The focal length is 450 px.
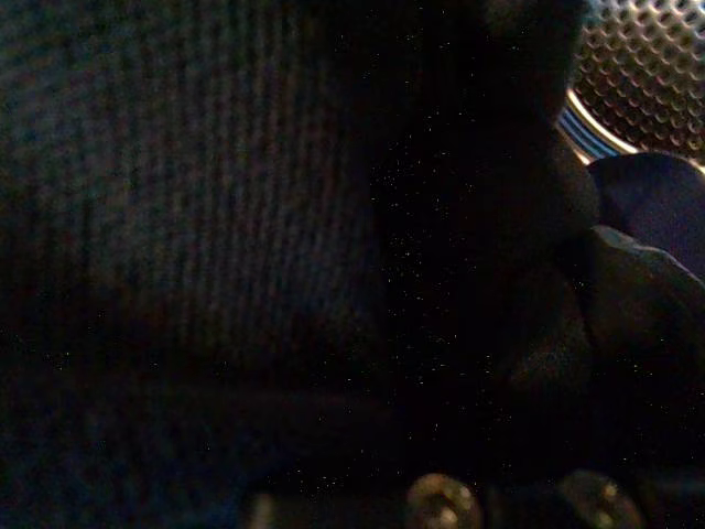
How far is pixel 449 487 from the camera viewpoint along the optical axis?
6.3 centimetres

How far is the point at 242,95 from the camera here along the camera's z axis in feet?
0.238

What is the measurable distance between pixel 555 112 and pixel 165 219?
0.264 ft

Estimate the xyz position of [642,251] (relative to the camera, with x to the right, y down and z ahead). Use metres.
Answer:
(0.053, -0.001, 0.081)

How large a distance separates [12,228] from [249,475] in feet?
0.180

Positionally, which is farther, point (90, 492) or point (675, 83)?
point (675, 83)

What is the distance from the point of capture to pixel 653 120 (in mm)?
372

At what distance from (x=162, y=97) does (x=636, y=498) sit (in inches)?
3.61

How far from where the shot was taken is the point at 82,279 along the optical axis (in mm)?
71

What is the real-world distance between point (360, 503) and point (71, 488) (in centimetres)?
5.0

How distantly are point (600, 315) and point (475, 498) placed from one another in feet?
0.155

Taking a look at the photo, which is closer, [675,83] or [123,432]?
[123,432]

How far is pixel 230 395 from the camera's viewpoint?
7.3cm

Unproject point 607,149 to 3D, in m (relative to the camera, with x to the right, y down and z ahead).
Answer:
(0.227, -0.097, 0.392)

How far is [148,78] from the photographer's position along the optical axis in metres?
0.068

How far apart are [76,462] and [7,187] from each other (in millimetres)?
45

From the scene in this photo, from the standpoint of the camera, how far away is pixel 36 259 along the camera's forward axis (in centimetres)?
6.9

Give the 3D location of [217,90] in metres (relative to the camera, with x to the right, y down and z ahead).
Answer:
(-0.022, -0.027, 0.071)

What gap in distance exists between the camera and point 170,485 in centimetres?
7.4

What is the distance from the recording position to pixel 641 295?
3.37 inches

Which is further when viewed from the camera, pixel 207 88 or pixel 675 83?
pixel 675 83
